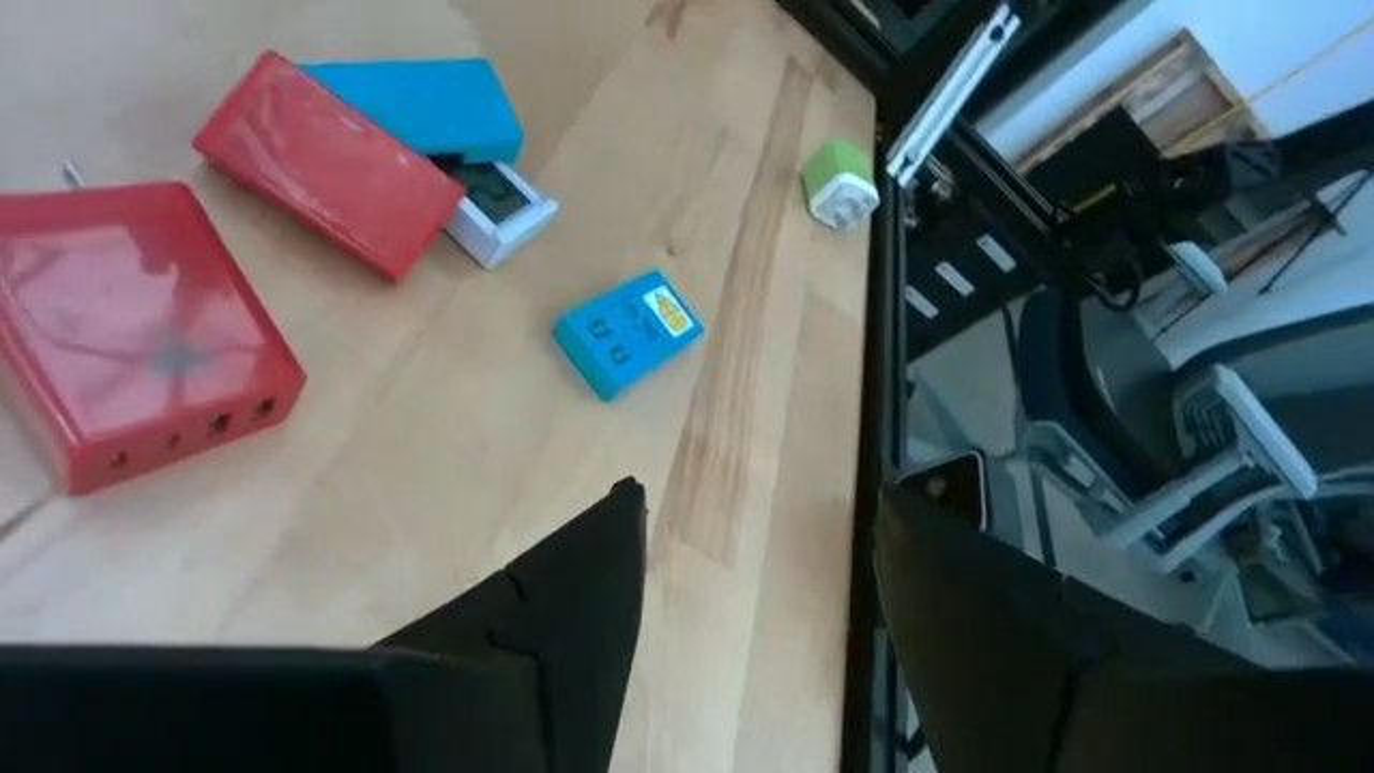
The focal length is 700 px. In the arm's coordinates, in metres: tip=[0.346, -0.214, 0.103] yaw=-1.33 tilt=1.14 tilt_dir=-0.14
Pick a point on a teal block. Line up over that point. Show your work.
Teal block: at (625, 333)
Where the gripper would land: (467, 668)
Error right in the image ≈ 0.028 m
Error up in the image ≈ 0.118 m
Image right, in the arm's axes = (cos(yaw), sin(yaw)) = (cos(-1.33), sin(-1.33)) = (0.238, -0.971)
Image up, in the arm's axes = (-sin(yaw), cos(yaw)) = (0.971, 0.238)
Move = error right * image right + error up * image up = 0.028 * (0.238, -0.971) + 0.118 * (0.971, 0.238) = (0.121, 0.001) m
Goal = tip + move = (0.346, -0.214) + (0.121, 0.001) = (0.467, -0.213) m
Length of the move = sqrt(0.121^2 + 0.001^2) = 0.121 m
Lined up before the move (within 0.02 m)? 0.121 >= 0.02, so no
